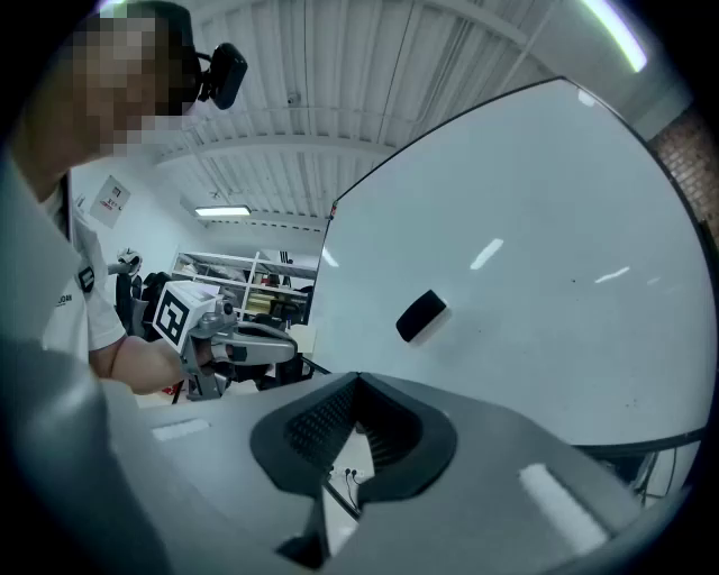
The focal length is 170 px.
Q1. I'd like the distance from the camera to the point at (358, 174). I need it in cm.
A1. Depth: 245.6 centimeters.

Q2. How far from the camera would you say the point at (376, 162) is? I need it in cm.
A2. 209.8 centimeters or so.

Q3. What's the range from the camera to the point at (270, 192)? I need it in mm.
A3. 2830 millimeters or so.

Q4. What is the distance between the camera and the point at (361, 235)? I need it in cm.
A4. 66.2 centimeters, roughly.

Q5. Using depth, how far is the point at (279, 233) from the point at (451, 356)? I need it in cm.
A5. 446.1 centimeters

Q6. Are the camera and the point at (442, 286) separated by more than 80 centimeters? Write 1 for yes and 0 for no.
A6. 0

